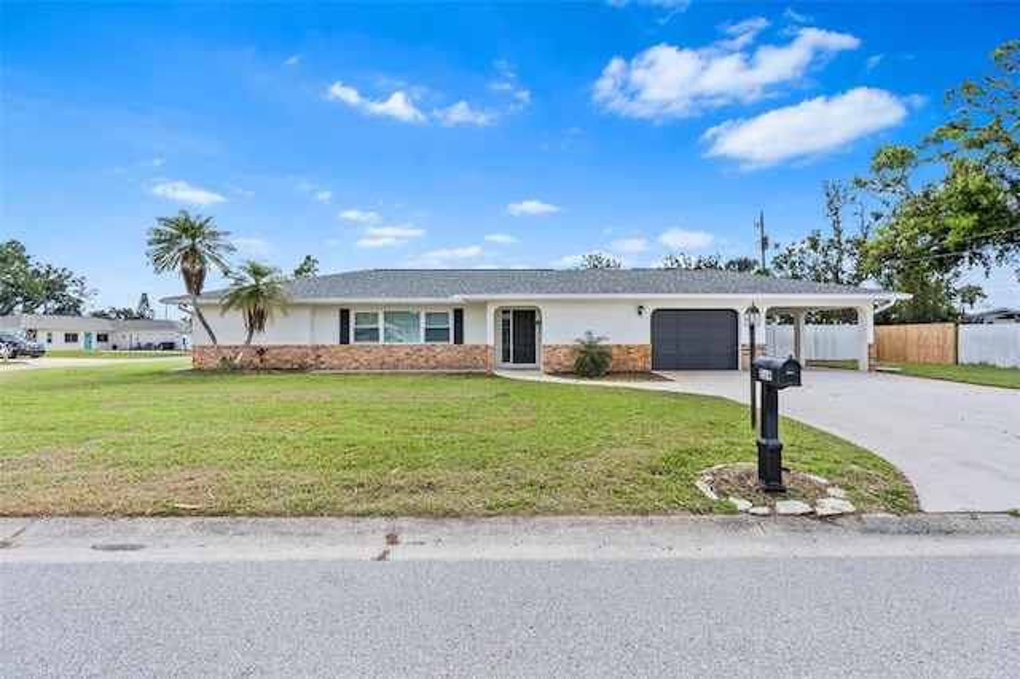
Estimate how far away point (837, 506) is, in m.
4.023
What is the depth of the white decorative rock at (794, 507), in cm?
399.4
